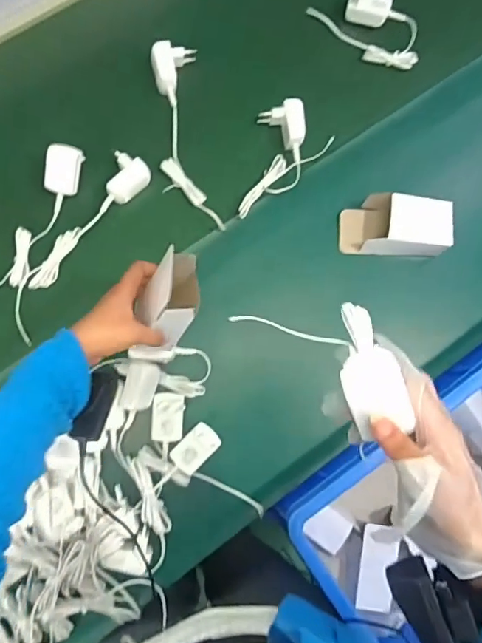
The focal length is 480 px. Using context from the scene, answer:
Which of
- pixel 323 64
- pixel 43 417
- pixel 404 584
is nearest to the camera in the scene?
pixel 404 584

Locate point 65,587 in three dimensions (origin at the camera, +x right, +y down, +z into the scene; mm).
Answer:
(-211, 319, 562)

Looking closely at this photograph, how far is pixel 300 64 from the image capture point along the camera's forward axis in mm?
746

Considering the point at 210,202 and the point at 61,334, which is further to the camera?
the point at 210,202

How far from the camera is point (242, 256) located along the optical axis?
0.779 m

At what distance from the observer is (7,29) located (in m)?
0.669

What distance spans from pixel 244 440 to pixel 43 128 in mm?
577

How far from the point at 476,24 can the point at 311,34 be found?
36.2 cm

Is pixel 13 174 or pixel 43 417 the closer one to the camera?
pixel 43 417

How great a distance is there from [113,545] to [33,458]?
20.5 centimetres

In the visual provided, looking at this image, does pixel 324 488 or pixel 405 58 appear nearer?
pixel 324 488

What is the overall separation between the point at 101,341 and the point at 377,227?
424 mm

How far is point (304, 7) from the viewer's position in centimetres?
73.7

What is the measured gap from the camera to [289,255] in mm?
810

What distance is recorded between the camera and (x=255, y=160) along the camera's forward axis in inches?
27.50

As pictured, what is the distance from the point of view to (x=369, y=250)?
2.253ft

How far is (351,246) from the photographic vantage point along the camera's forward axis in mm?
695

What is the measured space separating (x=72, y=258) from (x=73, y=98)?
272 mm

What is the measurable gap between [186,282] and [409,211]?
13.40 inches

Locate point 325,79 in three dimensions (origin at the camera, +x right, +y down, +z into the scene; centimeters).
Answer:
(12.8, -36.9, 73.8)

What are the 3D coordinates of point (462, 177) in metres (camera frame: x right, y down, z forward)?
(0.431, -0.283, 0.961)

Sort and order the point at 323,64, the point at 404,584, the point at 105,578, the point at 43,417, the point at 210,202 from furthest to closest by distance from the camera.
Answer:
the point at 323,64, the point at 210,202, the point at 105,578, the point at 43,417, the point at 404,584

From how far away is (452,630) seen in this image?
313 millimetres
